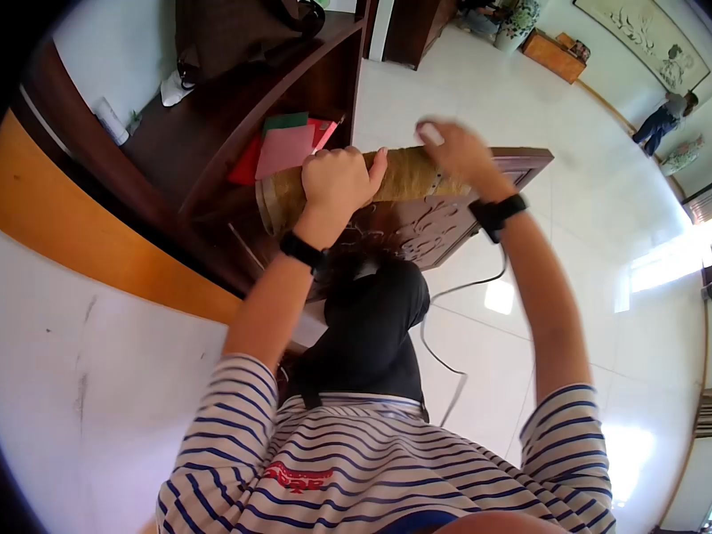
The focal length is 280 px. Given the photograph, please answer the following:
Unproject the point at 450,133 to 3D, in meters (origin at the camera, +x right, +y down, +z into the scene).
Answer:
(0.122, -0.184, 0.323)

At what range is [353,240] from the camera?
0.572 meters

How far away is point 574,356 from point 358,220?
0.408 m

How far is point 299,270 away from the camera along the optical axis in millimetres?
315

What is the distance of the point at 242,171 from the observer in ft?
2.315

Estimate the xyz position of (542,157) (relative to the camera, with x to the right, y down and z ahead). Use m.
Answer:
(0.363, -0.230, 0.423)

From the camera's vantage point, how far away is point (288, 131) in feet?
2.592

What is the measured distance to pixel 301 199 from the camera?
1.145 ft

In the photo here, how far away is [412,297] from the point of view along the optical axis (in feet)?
1.841

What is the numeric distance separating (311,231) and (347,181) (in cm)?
7.3

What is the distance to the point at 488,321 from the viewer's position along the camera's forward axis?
3.242 ft

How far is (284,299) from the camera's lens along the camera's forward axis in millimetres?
308

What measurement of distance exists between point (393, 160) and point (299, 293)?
0.695 ft

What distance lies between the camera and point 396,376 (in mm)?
507

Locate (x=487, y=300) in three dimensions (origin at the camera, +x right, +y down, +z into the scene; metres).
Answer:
(0.509, 0.124, 0.970)

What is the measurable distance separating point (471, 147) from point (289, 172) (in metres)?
0.241
